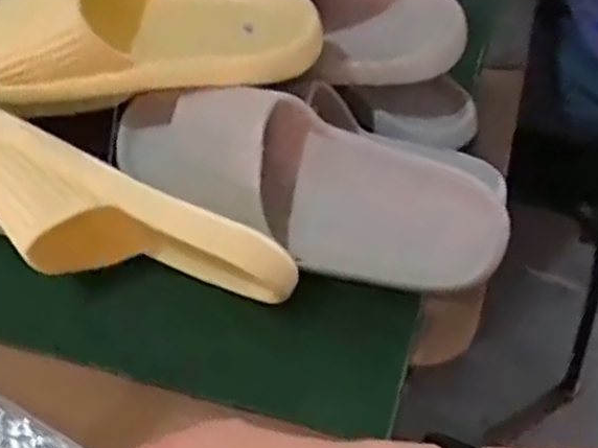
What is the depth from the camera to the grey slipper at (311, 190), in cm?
56.3
